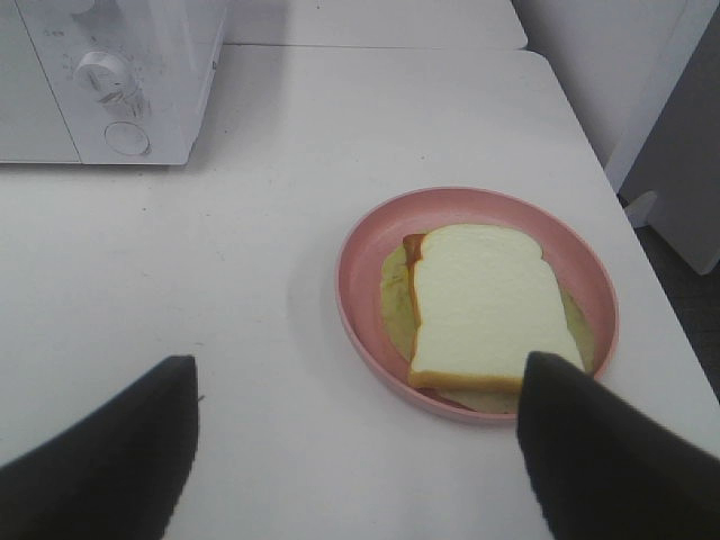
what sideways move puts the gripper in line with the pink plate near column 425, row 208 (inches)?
2.5 in right

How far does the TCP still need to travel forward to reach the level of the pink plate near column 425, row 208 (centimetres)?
Approx. 36.3 cm

